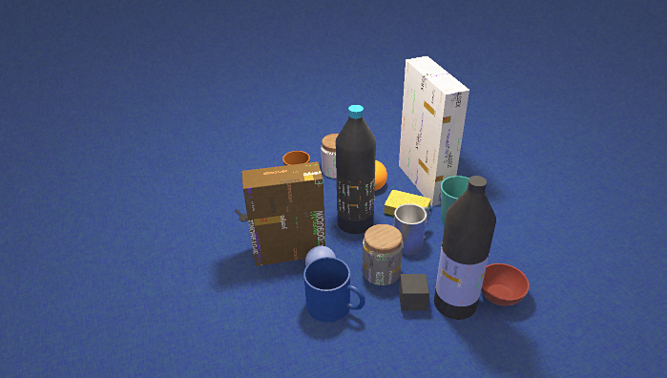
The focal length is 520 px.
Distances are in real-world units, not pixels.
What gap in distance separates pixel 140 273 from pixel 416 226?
608 millimetres

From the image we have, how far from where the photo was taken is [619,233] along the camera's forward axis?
47.99 inches

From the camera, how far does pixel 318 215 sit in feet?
3.633

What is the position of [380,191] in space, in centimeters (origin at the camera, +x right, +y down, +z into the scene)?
(12.3, 0.6, 136.8)

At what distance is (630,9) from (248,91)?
187.1cm

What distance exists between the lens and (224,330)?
1.028 metres

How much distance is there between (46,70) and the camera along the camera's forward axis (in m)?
1.994

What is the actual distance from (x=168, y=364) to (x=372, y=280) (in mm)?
427

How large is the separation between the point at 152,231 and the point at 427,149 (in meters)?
0.689

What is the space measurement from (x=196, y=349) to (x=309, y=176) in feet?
1.299

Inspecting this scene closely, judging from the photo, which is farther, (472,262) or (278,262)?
(278,262)

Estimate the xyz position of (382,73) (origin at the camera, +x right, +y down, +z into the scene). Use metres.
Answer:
(0.180, -0.427, 1.930)

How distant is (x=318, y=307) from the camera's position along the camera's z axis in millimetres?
1016

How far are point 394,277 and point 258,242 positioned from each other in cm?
29.9

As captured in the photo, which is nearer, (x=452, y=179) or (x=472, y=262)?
(x=472, y=262)

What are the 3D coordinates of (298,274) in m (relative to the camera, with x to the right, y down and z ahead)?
(-0.076, 0.186, 1.141)

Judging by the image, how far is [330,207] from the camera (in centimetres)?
132.0

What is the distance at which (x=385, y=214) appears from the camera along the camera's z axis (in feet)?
4.222

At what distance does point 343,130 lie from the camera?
1.110m

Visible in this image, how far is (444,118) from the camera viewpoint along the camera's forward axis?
1.160 meters
